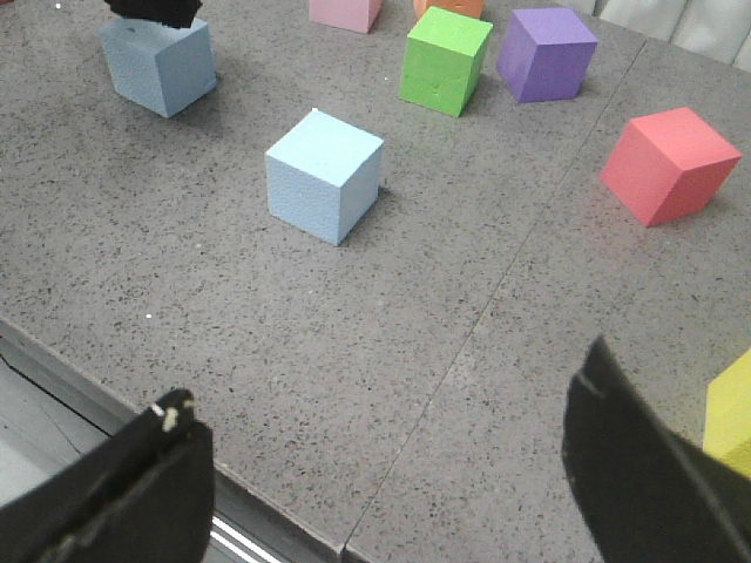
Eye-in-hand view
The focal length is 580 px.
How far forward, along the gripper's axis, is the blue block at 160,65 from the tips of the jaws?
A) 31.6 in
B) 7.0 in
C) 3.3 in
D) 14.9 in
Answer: D
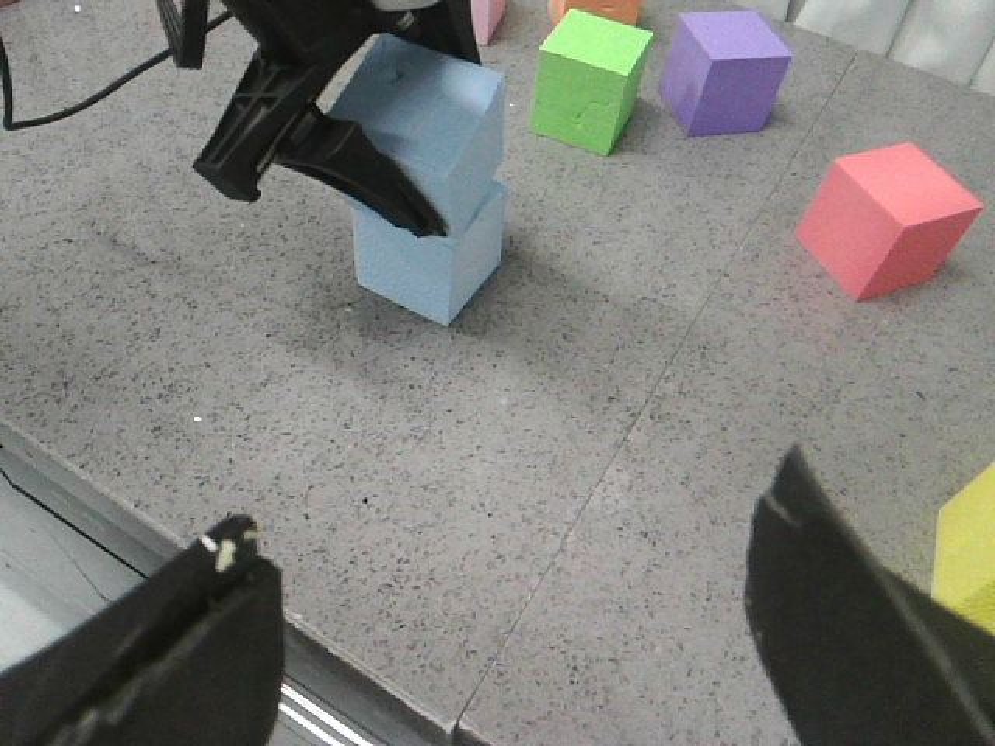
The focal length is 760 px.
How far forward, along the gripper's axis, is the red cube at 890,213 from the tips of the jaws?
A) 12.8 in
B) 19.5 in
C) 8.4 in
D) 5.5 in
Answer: A
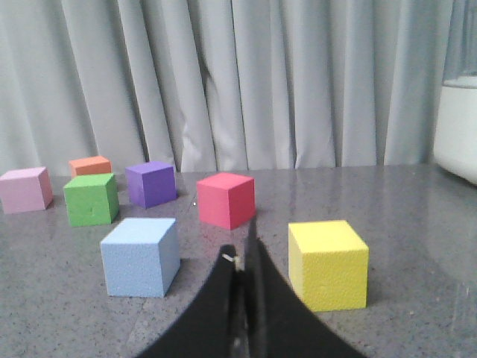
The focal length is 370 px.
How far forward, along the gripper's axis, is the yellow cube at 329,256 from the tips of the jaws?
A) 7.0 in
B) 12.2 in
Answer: A
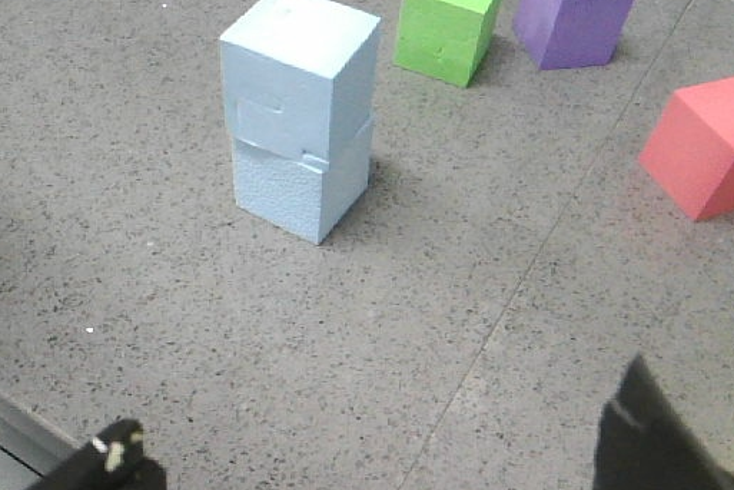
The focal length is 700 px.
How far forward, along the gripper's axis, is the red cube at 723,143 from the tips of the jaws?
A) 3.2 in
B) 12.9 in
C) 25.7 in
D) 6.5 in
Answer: B
